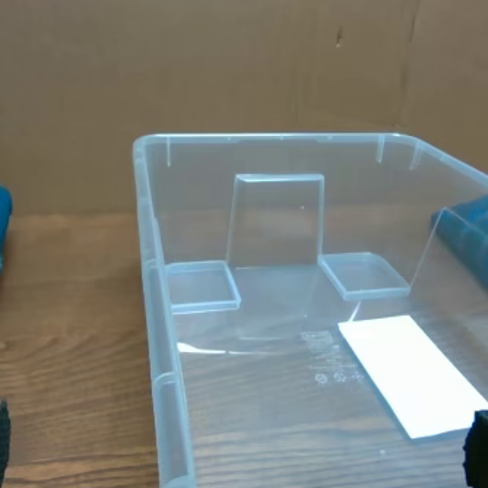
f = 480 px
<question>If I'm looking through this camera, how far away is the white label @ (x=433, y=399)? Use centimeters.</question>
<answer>About 34.0 cm</answer>
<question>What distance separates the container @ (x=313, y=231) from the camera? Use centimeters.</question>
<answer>About 48.6 cm</answer>
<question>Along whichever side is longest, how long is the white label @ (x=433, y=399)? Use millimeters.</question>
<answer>About 118 mm</answer>
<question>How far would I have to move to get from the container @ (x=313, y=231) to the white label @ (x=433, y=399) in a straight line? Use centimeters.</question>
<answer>About 20.5 cm</answer>
